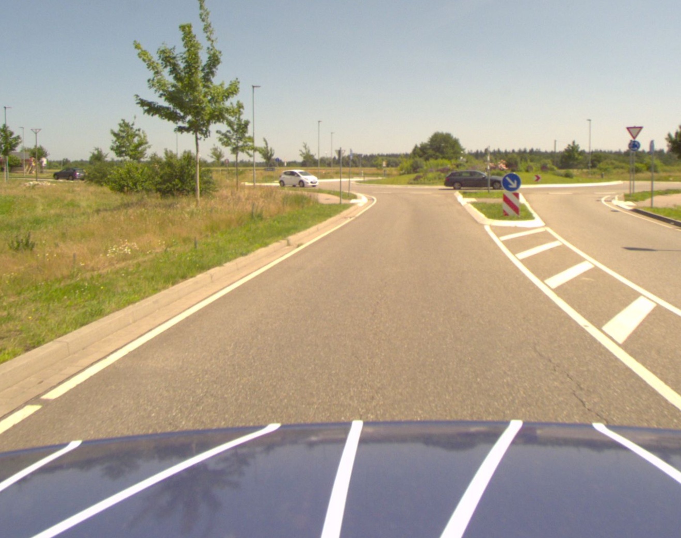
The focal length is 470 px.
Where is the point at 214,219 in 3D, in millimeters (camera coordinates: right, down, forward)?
(-3512, -1402, 13207)

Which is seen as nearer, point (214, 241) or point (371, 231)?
point (214, 241)

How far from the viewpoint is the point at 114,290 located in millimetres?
6824

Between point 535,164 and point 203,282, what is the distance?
45103mm

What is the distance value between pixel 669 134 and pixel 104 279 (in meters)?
65.6

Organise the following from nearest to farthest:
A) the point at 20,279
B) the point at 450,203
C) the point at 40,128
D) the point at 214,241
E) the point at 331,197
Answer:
the point at 20,279
the point at 214,241
the point at 450,203
the point at 331,197
the point at 40,128

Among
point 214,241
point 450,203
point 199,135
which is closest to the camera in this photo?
point 214,241

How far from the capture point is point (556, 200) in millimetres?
24280

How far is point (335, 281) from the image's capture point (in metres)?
7.81

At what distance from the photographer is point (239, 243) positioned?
1090 centimetres

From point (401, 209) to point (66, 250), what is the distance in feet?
48.9

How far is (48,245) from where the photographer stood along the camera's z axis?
9.47 m

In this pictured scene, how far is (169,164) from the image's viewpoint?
21224mm

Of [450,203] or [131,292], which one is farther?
[450,203]

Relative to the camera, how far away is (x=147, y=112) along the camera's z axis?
15.2 meters

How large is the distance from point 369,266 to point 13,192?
105 ft

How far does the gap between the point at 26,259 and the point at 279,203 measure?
11305 mm

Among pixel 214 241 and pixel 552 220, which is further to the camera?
pixel 552 220

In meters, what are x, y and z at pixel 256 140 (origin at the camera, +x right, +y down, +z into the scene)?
(-5.72, -8.71, 31.05)

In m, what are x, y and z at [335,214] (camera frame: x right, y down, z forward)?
(-0.20, -2.15, 18.03)

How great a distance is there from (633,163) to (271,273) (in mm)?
84327

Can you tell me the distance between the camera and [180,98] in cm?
1419

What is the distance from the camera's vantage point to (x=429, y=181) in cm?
3974
